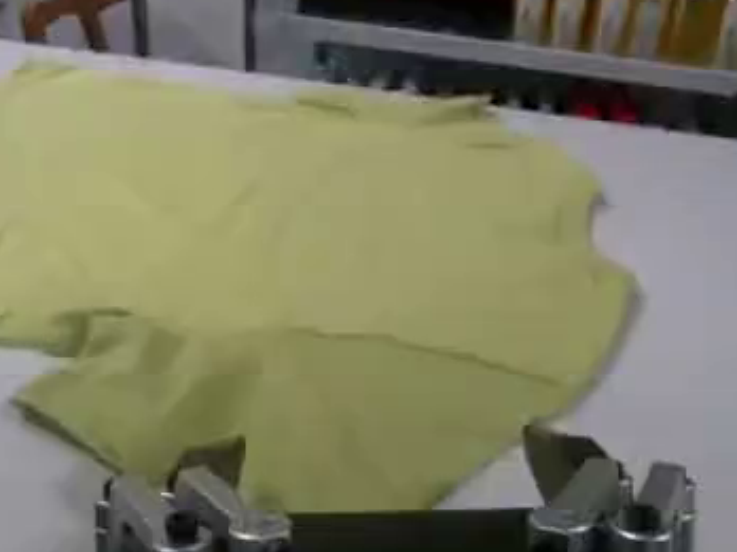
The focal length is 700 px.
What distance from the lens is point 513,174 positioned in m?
0.523

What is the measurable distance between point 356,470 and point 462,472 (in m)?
0.039

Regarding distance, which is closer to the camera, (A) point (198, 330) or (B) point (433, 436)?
(B) point (433, 436)

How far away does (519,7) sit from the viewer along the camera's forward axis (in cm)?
131.9

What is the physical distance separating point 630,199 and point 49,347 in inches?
15.35

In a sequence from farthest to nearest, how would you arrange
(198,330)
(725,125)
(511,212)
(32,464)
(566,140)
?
(725,125)
(566,140)
(511,212)
(198,330)
(32,464)

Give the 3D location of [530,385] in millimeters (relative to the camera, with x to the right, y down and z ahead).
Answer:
(70, 48, 301)

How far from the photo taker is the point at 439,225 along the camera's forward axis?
439mm

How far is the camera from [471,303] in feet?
1.177

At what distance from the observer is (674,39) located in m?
1.285

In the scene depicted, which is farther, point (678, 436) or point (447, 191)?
point (447, 191)

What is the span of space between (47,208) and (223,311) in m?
0.161

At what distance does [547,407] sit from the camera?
289mm

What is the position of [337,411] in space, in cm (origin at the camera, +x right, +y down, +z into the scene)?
(-1.2, 5.4, 27.7)

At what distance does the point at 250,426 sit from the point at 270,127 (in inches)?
14.27

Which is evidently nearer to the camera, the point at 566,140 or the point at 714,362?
the point at 714,362

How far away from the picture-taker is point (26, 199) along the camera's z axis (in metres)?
0.428

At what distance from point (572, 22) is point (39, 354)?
1.238 metres

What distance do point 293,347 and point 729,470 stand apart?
0.184m

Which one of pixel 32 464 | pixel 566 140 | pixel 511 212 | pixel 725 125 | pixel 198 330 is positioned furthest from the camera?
pixel 725 125

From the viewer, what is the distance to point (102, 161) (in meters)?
0.492

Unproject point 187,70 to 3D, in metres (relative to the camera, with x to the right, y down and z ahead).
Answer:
(-0.187, -0.211, 0.733)

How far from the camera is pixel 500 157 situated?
1.824 feet
